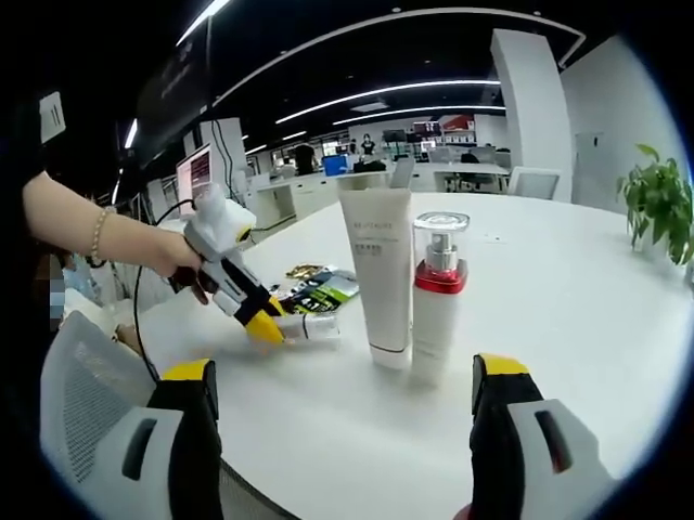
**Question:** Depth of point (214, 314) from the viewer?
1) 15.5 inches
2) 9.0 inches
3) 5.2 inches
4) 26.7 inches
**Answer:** 1) 15.5 inches

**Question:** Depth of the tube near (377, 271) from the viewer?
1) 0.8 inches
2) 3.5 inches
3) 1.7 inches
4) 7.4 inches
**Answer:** 4) 7.4 inches

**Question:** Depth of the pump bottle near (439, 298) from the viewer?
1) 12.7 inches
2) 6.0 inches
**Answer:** 2) 6.0 inches

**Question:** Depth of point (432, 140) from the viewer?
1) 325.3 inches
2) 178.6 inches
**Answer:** 2) 178.6 inches

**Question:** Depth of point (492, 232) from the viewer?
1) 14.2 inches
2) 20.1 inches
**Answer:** 2) 20.1 inches

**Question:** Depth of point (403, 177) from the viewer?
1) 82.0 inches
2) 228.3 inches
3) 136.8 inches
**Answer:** 1) 82.0 inches

